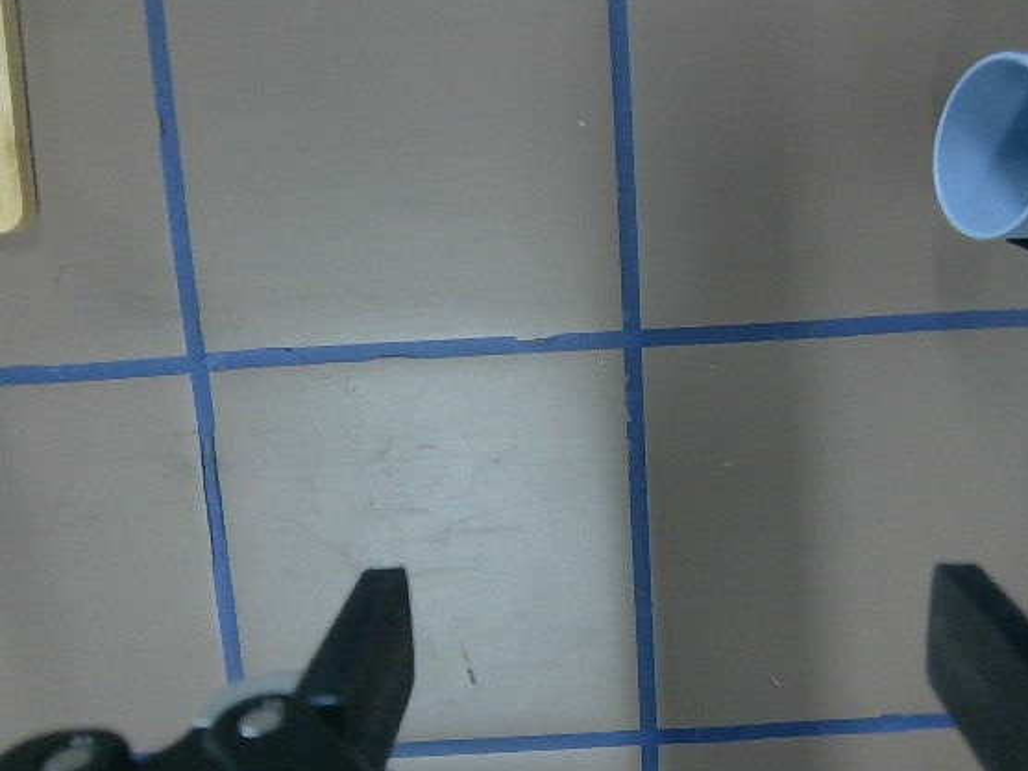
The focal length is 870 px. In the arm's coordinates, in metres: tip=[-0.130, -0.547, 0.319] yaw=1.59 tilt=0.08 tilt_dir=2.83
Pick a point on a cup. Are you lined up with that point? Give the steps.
Cup: pixel (1012, 113)
Where the gripper would land: (627, 365)
Gap right in the image ≈ 0.161 m
Gap up in the image ≈ 0.117 m
Image right, in the arm's axes = (cos(yaw), sin(yaw)) = (cos(1.59), sin(1.59)) = (-0.019, 1.000)
Image up, in the arm's axes = (-sin(yaw), cos(yaw)) = (-1.000, -0.019)
Move = gap right × image right + gap up × image up = 0.161 × (-0.019, 1.000) + 0.117 × (-1.000, -0.019) = (-0.120, 0.159) m
Goal = tip + move = (-0.130, -0.547) + (-0.120, 0.159) = (-0.250, -0.388) m
Distance to move = √((-0.120)² + 0.159²) = 0.199 m
Lined up (within 0.02 m)? 0.199 ≥ 0.02, so no
